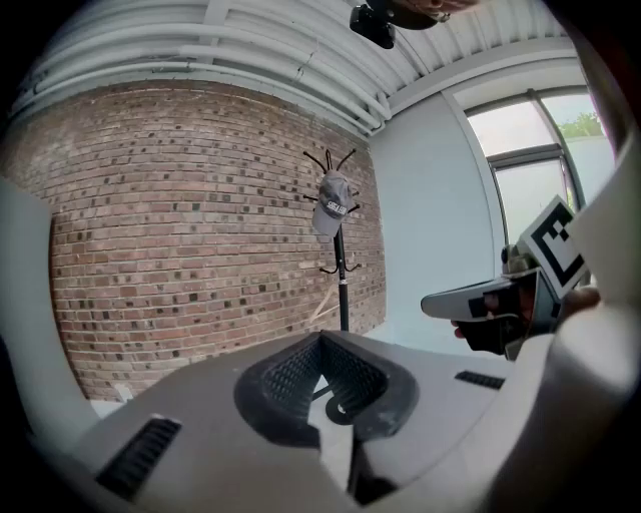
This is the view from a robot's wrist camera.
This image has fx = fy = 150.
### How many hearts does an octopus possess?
An octopus possesses three hearts.

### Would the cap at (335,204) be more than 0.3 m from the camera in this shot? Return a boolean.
true

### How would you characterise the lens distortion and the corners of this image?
Wide-angle fisheye distortion with dark corners.

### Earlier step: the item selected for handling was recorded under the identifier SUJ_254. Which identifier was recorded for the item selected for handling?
The recorded identifier was SUJ_254.

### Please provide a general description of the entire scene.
The photograph shows an indoor room seen past pale and black gripper parts in the foreground. A dark stand holding headwear is positioned near a wall of reddish masonry, with white pipework running above. On the right, a hand is beside a device with a square patterned marker, and daylight enters through a window.

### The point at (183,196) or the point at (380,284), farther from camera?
the point at (380,284)

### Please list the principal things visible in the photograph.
The view includes a brick wall, a coat stand with a cap on it, a window, overhead pipes, gripper parts and a hand-held device bearing a black-and-white marker.

